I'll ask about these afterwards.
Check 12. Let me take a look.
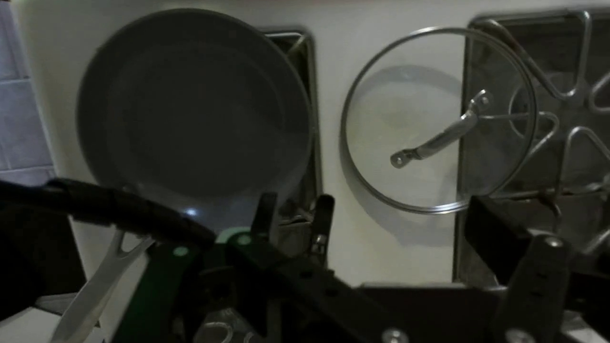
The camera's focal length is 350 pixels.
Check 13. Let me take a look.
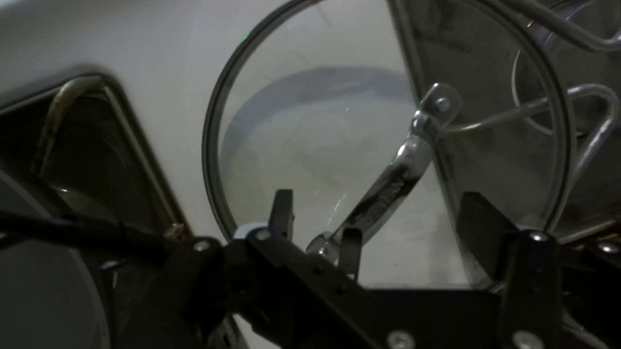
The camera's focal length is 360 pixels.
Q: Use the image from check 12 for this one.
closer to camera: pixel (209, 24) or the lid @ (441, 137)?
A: Pretty sure it's pixel (209, 24).
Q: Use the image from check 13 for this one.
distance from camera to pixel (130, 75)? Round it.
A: The camera is 22 centimeters from pixel (130, 75).
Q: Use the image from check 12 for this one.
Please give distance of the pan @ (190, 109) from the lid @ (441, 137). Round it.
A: approx 26 centimeters
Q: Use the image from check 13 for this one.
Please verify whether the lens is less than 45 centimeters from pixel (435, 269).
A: yes
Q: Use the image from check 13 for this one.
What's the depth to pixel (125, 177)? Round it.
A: 23 centimeters.
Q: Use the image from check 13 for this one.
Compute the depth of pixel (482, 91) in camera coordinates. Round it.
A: Around 24 centimeters.
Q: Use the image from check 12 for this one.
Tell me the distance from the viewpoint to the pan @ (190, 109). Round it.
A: About 35 centimeters from the camera.
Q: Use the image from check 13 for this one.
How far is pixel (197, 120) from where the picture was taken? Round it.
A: It's 23 centimeters away.
